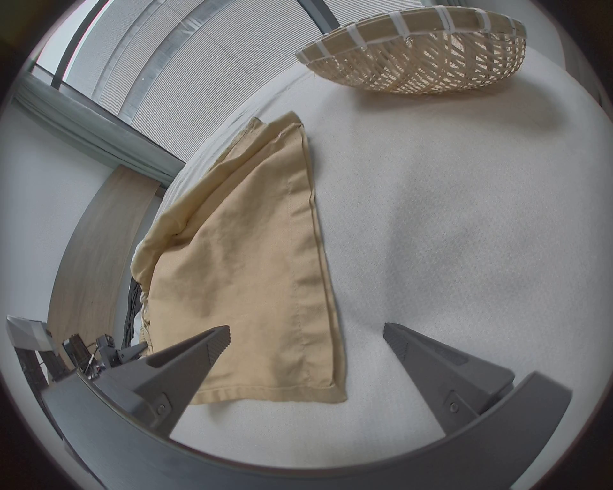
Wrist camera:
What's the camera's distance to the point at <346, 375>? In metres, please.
Approx. 0.072m.
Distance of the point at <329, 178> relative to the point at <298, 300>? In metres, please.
Approx. 0.092m.
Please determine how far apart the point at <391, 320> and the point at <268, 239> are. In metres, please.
Approx. 0.103m.
